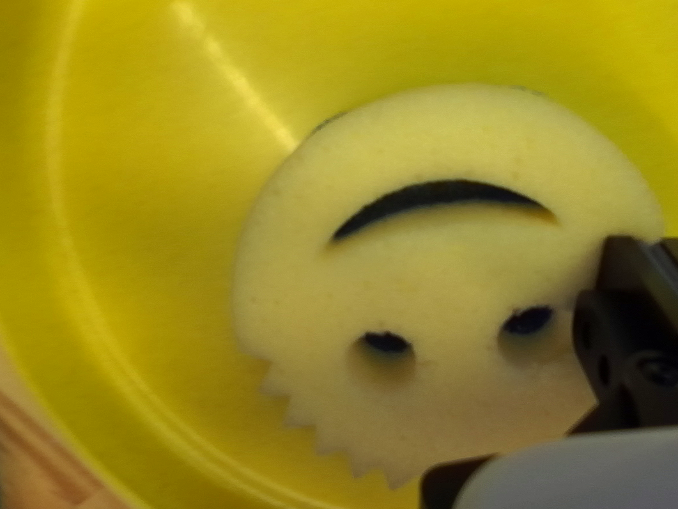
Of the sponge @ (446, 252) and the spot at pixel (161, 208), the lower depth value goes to the sponge @ (446, 252).
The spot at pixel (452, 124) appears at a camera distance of 0.141 m.
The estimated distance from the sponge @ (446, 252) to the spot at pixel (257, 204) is 0.044 m.
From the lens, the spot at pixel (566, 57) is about 0.171 m away.
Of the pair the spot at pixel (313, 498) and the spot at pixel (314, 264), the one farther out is the spot at pixel (313, 498).
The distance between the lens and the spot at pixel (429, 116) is 0.142 m.
